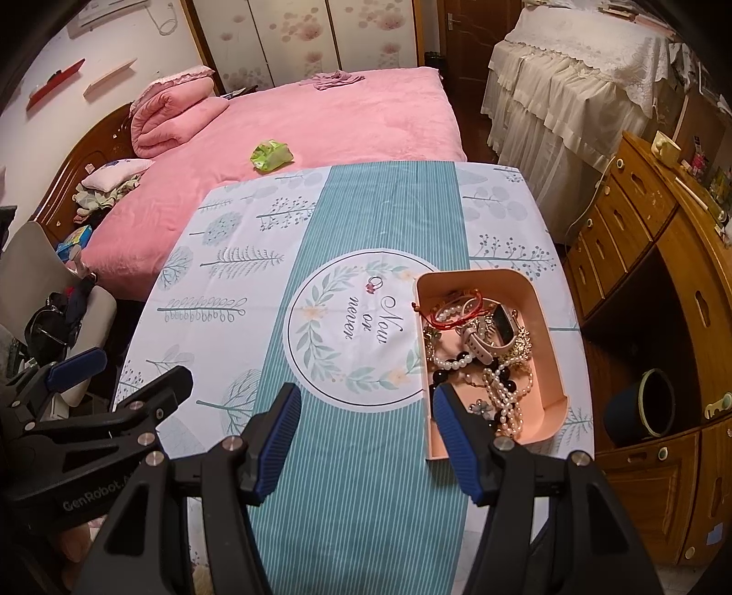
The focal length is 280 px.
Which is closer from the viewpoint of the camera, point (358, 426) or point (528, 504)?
point (528, 504)

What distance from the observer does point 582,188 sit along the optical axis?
0.78 metres

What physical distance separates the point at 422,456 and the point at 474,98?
3.26m

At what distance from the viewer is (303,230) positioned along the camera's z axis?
403 mm

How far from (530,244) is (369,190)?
26.7 cm

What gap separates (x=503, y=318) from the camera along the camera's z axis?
0.26 m

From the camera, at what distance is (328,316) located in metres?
0.32

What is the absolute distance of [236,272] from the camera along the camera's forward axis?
38.2 centimetres

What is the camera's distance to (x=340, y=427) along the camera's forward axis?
10.25 inches

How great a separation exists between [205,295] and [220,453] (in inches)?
14.45

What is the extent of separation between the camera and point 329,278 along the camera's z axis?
1.150ft

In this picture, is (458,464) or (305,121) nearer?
(458,464)

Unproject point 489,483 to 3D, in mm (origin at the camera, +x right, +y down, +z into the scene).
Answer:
(36, 49, 65)

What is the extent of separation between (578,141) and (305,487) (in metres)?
1.21

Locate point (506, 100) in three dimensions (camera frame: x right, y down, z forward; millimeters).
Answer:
(848, -1305, 1163)

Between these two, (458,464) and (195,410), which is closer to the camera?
(458,464)

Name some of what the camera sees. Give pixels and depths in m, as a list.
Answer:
- watch [501,327]: 0.264 m
- pink stone [373,285]: 0.336 m
- pink box [543,372]: 0.239 m

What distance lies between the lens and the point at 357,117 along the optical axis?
88.3cm
